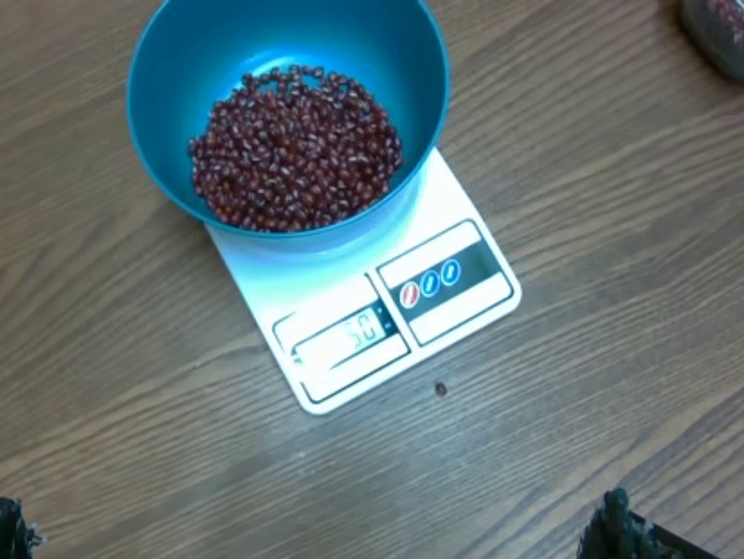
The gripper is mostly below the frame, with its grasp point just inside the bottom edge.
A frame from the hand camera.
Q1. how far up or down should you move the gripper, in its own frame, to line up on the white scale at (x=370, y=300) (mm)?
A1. You'd move 71 millimeters down.

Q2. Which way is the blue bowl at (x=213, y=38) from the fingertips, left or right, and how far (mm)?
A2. Around 61 millimeters to the left.

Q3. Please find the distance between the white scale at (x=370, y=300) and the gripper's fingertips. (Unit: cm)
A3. Estimated at 27.0 centimeters.

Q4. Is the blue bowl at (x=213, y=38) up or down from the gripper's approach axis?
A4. It's up in the gripper's frame.

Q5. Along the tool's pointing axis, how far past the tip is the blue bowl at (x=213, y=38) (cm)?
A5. Still 31.9 centimeters.

